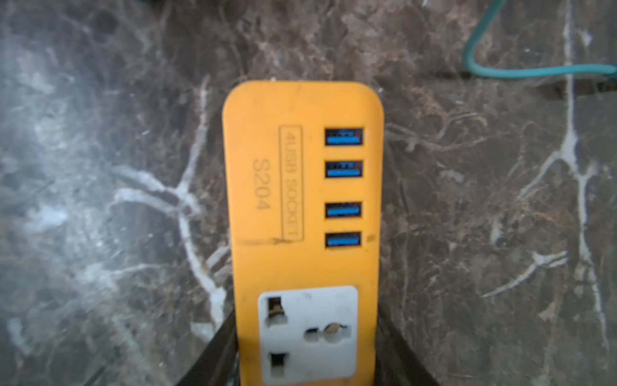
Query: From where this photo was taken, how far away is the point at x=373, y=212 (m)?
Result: Maybe 0.070 metres.
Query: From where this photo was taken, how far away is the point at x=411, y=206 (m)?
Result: Maybe 0.114 metres.
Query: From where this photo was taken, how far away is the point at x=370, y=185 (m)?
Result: Maybe 0.069 metres.
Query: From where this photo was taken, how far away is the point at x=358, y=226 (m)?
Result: Maybe 0.070 metres.
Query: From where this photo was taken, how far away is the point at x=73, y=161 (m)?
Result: Maybe 0.081 metres.
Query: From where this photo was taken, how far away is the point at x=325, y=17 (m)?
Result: Maybe 0.093 metres.
